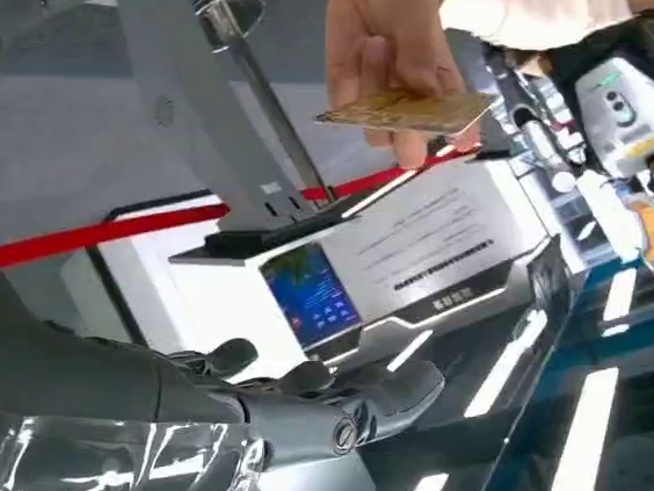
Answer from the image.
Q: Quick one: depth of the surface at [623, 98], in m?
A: 1.68 m
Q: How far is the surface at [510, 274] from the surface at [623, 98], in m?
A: 6.21 m
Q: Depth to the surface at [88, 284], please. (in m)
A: 3.79 m
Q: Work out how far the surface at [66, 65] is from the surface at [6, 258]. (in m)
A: 1.17 m
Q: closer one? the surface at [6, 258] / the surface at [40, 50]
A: the surface at [6, 258]
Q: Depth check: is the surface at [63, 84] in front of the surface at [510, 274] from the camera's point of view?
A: yes
